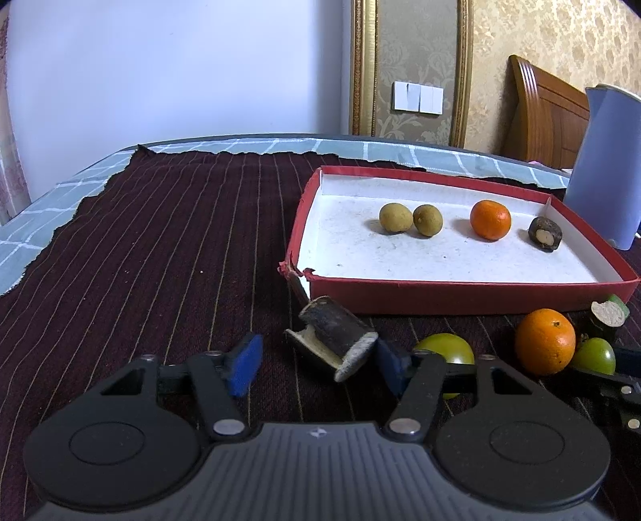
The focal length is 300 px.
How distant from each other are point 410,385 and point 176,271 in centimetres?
20.1

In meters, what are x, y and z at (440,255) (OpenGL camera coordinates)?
(0.103, 0.010, -0.238)

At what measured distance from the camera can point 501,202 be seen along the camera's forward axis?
315 mm

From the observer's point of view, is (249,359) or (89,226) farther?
(89,226)

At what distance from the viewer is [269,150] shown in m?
0.52

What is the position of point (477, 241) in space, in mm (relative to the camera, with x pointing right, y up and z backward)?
(152, 24, -257)

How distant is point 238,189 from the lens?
1.163 feet

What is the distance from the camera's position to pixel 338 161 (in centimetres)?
44.0

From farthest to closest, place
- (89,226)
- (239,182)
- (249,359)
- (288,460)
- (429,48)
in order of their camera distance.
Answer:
1. (429,48)
2. (239,182)
3. (89,226)
4. (249,359)
5. (288,460)

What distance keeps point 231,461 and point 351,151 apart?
1.703ft

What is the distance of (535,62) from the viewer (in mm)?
752

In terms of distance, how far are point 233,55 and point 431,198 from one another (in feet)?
2.54

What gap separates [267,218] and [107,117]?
88.4 centimetres

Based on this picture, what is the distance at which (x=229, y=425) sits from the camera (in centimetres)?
6.1

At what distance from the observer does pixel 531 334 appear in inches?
5.43

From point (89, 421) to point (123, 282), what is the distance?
19.0 centimetres

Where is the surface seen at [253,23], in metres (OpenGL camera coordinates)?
(-0.189, 0.718, -0.656)

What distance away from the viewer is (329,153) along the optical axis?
0.45 meters

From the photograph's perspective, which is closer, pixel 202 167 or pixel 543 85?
pixel 202 167

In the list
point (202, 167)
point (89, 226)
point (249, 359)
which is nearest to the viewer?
point (249, 359)

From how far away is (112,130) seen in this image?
2.438ft

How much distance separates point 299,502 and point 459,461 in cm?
3.2

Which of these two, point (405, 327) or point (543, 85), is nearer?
point (405, 327)
